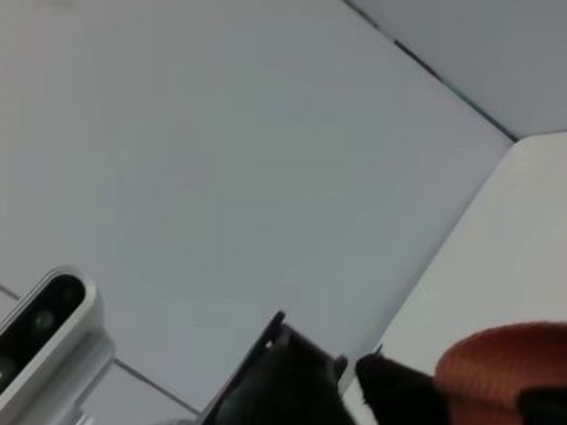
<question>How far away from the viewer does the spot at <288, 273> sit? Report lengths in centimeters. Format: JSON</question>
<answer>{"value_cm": 78.8}</answer>
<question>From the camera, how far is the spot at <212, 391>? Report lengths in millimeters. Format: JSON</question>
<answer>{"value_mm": 772}</answer>
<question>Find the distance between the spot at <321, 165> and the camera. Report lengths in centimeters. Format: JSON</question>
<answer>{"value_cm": 79.2}</answer>
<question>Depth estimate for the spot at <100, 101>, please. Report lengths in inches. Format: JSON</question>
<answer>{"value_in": 28.9}</answer>
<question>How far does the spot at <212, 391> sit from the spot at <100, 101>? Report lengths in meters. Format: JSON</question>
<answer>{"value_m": 0.281}</answer>
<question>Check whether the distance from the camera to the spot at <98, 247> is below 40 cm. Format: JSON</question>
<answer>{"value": false}</answer>
